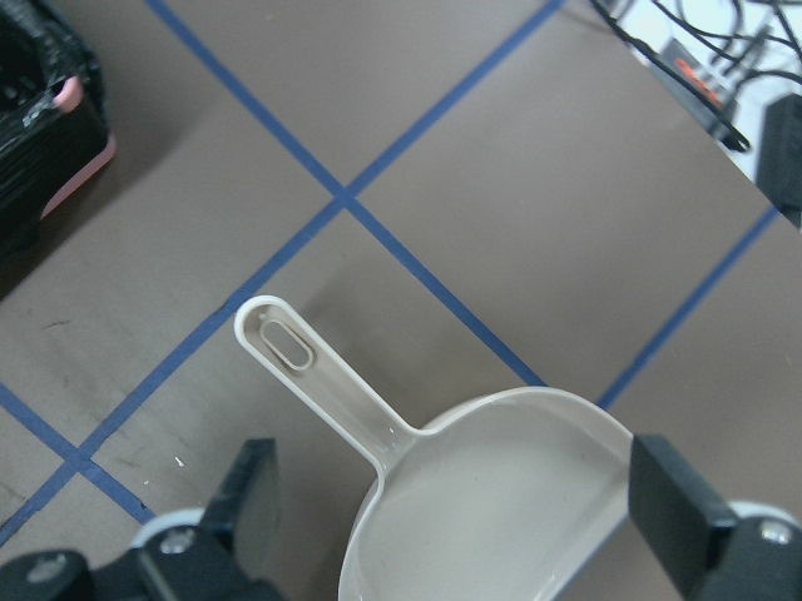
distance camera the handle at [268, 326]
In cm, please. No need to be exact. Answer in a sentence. From the lens, the handle at [268, 326] is about 39 cm away.
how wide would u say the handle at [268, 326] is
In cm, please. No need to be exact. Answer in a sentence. The real width of the handle at [268, 326] is roughly 4 cm.
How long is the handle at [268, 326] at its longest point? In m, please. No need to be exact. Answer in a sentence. Taking its longest dimension, the handle at [268, 326] measures about 0.15 m.
